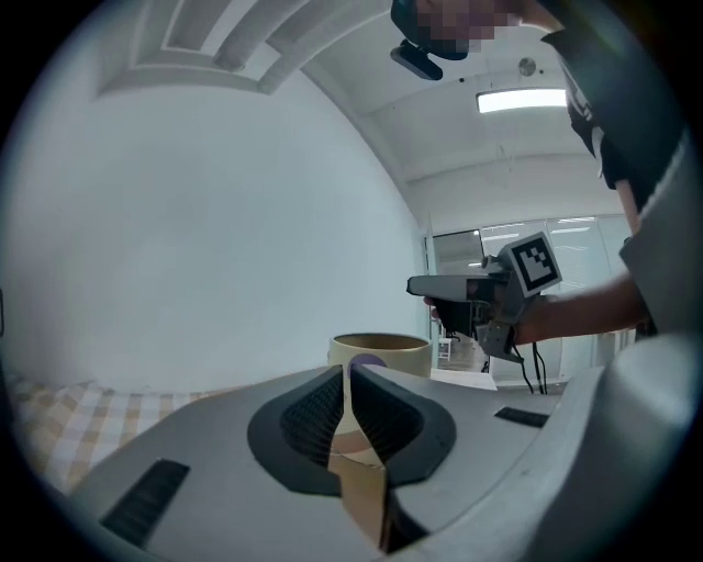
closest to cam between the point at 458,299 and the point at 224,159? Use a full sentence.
In the depth comparison of the point at 458,299 and the point at 224,159, the closer one is the point at 458,299.
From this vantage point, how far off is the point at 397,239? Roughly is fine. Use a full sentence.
From the viewpoint of this photo, the point at 397,239 is 154cm away.
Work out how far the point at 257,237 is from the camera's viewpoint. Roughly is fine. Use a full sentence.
The camera depth at the point at 257,237 is 46cm.
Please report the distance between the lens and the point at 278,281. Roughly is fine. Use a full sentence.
The distance from the camera to the point at 278,281 is 51cm.
